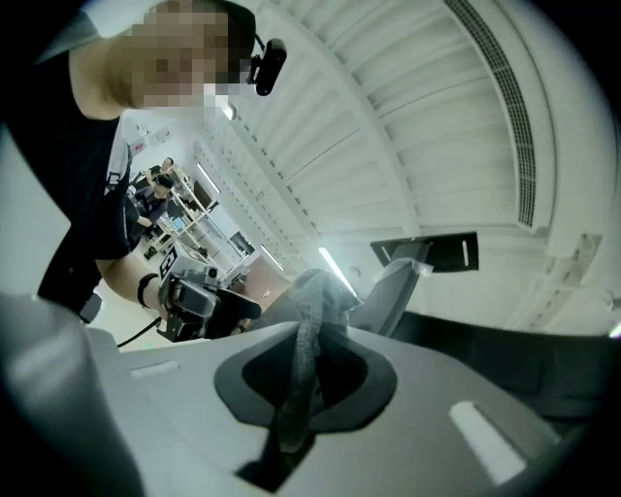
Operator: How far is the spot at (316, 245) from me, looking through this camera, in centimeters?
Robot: About 278.4 centimeters from the camera.
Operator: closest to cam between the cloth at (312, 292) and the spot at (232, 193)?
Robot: That would be the cloth at (312, 292).
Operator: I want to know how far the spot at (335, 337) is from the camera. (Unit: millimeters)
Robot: About 79 millimeters from the camera.
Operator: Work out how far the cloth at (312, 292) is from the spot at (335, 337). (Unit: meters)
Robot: 0.032 meters or so.
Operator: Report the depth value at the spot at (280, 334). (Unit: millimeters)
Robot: 83 millimeters.
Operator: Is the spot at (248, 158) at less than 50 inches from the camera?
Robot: no
